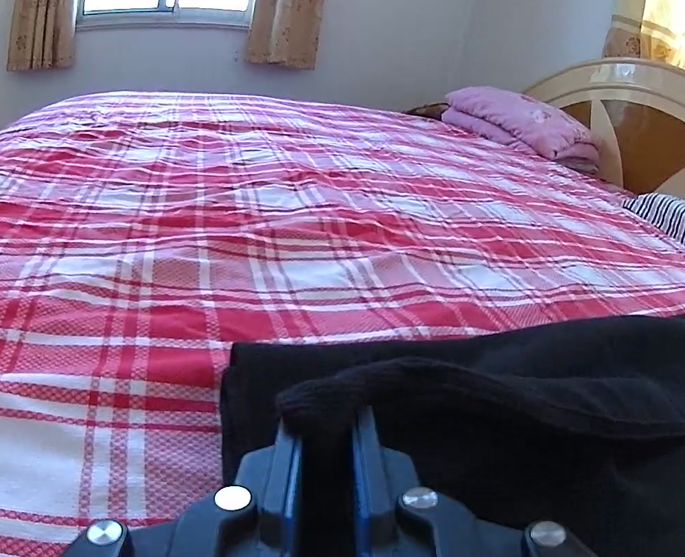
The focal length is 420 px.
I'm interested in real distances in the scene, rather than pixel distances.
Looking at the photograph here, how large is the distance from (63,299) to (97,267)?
44mm

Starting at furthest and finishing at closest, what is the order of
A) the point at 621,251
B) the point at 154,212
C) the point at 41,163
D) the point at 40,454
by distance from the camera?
the point at 621,251, the point at 41,163, the point at 154,212, the point at 40,454

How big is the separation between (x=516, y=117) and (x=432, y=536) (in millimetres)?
1527

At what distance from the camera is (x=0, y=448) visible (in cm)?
11.1

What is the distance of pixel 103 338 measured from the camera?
18.8cm

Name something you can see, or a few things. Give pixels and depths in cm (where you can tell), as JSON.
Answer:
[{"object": "bed", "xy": [132, 268], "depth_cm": 25.2}, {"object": "headboard", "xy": [681, 143]}]

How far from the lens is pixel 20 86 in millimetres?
1566

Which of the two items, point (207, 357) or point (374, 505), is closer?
point (374, 505)

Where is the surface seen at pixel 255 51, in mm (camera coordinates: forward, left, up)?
(1887, 427, 1167)

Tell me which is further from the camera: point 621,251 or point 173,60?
point 173,60

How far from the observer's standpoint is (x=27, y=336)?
16.8 cm

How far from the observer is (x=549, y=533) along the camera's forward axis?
0.195ft

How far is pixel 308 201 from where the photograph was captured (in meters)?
0.432

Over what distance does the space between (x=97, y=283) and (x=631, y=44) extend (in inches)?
74.07

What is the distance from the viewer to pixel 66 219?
30.4 cm

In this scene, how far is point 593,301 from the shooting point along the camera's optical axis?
0.372 m

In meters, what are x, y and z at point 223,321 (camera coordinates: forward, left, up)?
(0.231, 0.068, -0.024)

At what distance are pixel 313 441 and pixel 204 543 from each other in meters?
0.050
